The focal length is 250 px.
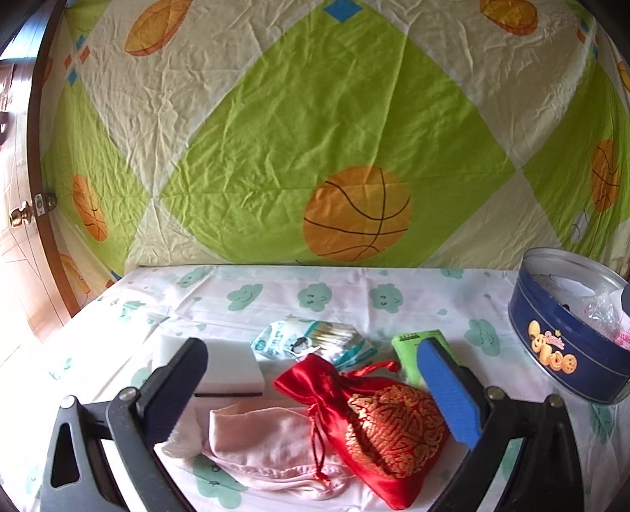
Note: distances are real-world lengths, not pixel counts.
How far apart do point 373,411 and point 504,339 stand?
0.641 ft

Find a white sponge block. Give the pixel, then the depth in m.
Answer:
(232,370), 0.169 m

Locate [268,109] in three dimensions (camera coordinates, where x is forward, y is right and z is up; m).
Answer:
(0.273, -0.057, 0.185)

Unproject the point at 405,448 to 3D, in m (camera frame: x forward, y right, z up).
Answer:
(0.103, 0.052, -0.106)

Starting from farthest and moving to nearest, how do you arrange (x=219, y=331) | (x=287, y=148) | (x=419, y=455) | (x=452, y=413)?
(x=287, y=148), (x=219, y=331), (x=419, y=455), (x=452, y=413)

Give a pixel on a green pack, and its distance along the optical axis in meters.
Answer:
(409, 349), 0.189 meters

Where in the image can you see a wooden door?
(18, 217)

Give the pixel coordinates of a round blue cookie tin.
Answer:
[574,341]

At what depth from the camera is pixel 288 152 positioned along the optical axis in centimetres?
29.6

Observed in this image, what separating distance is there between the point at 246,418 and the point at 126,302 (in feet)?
1.031

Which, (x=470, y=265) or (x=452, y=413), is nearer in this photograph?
(x=452, y=413)

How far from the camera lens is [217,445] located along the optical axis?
0.119 metres

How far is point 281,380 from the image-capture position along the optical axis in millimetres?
147

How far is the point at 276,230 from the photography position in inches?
13.72

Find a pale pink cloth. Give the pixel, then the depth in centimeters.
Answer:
[269, 444], 12.8 centimeters

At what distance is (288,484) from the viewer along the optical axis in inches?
4.12

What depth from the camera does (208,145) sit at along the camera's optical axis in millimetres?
301

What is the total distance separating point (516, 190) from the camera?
11.41 inches

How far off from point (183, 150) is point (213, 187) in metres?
0.076

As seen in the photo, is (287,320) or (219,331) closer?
(287,320)

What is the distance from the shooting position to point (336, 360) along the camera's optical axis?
170 mm

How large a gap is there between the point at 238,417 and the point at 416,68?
39.2 centimetres
